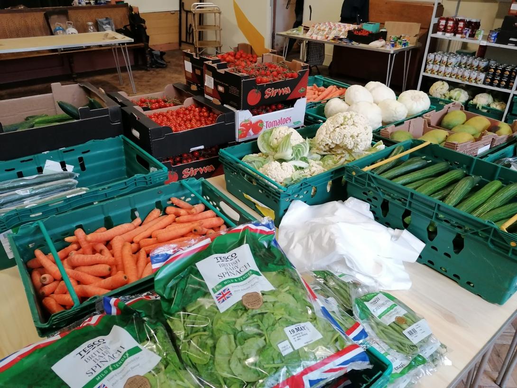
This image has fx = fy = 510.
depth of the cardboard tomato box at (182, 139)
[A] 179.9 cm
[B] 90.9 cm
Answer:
A
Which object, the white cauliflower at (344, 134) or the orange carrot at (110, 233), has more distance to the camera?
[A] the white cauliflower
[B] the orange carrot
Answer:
A
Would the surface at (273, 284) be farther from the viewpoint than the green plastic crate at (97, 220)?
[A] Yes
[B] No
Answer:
B
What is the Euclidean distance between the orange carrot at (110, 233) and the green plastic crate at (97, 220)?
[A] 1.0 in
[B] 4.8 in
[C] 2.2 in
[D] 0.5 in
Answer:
C
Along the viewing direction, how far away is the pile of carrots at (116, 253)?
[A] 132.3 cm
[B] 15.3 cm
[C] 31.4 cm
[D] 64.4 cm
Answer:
A
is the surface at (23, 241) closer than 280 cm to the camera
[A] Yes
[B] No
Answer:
A
